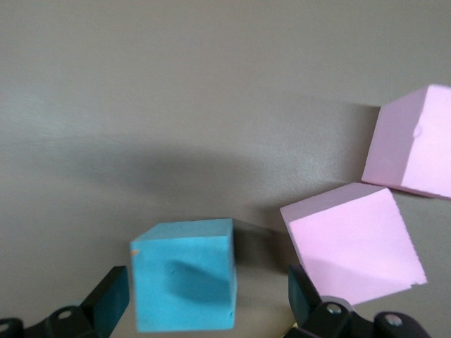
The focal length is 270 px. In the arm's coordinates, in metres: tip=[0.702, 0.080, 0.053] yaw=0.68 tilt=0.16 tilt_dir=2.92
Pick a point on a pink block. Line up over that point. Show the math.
Pink block: pixel (357, 256)
Going straight down, the gripper lands at: (209, 269)
Gap right in the image: about 0.085 m
Gap up in the image: about 0.010 m
Image right, in the arm's axes = (cos(yaw), sin(yaw)) = (cos(0.68), sin(0.68)) = (0.778, 0.629)
Image up, in the arm's axes = (-sin(yaw), cos(yaw)) = (-0.629, 0.778)
Move = gap right * image right + gap up * image up = 0.085 * (0.778, 0.629) + 0.010 * (-0.629, 0.778) = (0.060, 0.061) m
New position = tip + move = (0.702, 0.080) + (0.060, 0.061) = (0.762, 0.141) m
Distance to move = sqrt(0.060^2 + 0.061^2) = 0.086 m
Already lined up (within 0.02 m)? 0.086 >= 0.02, so no
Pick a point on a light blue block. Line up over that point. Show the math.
Light blue block: pixel (182, 260)
Going straight down, the gripper lands at: (209, 269)
Gap right in the image: about -0.016 m
Gap up in the image: about 0.006 m
Image right, in the arm's axes = (cos(yaw), sin(yaw)) = (cos(0.68), sin(0.68)) = (0.778, 0.629)
Image up, in the arm's axes = (-sin(yaw), cos(yaw)) = (-0.629, 0.778)
Move = gap right * image right + gap up * image up = -0.016 * (0.778, 0.629) + 0.006 * (-0.629, 0.778) = (-0.016, -0.005) m
New position = tip + move = (0.702, 0.080) + (-0.016, -0.005) = (0.686, 0.075) m
Distance to move = sqrt((-0.016)^2 + (-0.005)^2) = 0.017 m
Already lined up (within 0.02 m)? 0.017 < 0.02, so yes
